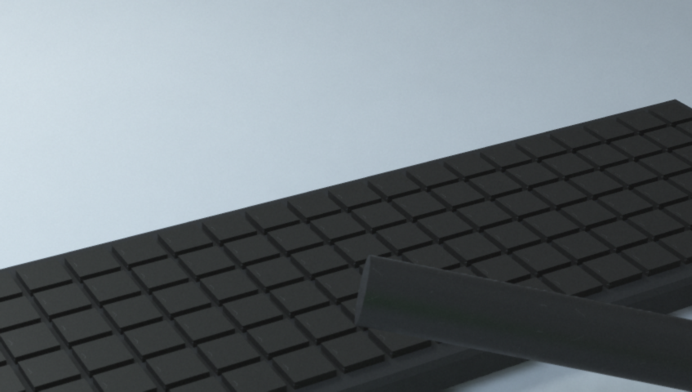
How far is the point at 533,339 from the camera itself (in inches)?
17.40

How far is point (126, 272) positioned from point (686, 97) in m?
0.323

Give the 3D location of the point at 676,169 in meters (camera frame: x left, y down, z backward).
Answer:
(-0.141, -0.011, -0.629)

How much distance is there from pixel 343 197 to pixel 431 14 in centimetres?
25.3

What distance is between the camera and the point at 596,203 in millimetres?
600

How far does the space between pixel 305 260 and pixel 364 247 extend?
2.4cm

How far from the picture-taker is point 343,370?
1.628 feet

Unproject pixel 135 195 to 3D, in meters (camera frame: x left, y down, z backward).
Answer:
(0.090, 0.000, -0.631)

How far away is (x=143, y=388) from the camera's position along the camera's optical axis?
0.482 meters

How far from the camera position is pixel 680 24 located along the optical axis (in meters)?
0.823

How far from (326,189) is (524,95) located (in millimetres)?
162

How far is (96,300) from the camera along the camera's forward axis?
0.529 m

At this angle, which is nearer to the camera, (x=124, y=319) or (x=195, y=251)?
(x=124, y=319)

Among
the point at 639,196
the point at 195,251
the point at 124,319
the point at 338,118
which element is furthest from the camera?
the point at 338,118

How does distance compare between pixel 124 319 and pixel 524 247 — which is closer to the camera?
pixel 124 319

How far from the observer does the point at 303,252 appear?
1.838 feet

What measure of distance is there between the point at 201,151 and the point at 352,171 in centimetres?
7.1

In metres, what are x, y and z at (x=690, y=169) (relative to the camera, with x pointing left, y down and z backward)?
(-0.148, -0.011, -0.632)

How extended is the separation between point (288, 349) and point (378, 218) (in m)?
0.097

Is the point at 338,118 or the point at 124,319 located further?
the point at 338,118

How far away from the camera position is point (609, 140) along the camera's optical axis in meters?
0.655

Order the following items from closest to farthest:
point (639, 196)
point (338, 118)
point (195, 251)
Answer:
point (195, 251), point (639, 196), point (338, 118)

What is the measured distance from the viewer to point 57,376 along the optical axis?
0.486 m
